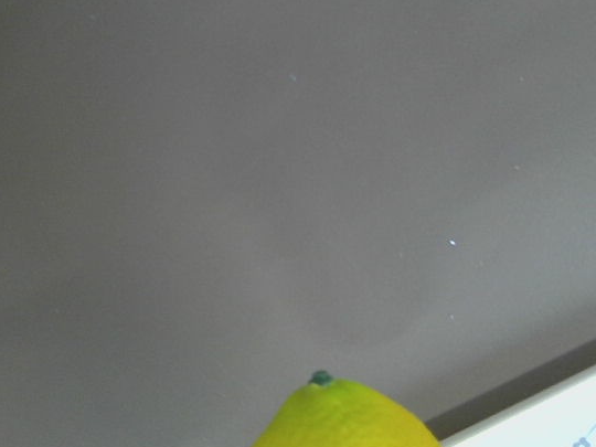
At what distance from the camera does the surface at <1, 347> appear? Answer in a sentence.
The depth is 9.2 inches.

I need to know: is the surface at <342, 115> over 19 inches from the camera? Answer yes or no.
no

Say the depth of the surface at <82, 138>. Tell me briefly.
Roughly 8.9 inches.

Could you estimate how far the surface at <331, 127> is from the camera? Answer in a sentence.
The depth is 9.0 inches.

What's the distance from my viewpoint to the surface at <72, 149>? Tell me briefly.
Somewhere near 8.9 inches.

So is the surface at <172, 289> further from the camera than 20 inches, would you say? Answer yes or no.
no

